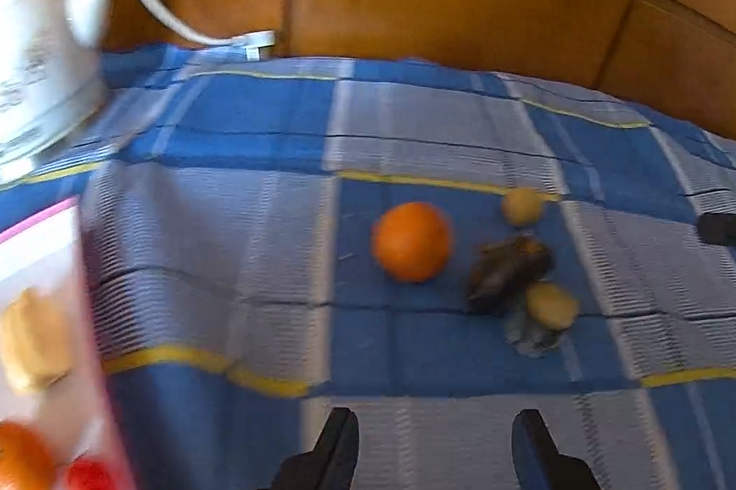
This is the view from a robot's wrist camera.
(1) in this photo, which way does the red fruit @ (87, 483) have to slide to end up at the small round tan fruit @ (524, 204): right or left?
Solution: Right
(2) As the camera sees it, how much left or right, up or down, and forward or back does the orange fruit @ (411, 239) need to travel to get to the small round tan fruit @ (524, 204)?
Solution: Right 72 mm, up 34 mm and forward 63 mm
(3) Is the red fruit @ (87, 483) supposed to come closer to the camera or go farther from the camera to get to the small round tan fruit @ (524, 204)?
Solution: Farther
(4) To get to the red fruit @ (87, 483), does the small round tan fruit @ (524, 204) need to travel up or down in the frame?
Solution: Down
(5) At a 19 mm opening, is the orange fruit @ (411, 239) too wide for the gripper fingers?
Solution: Yes
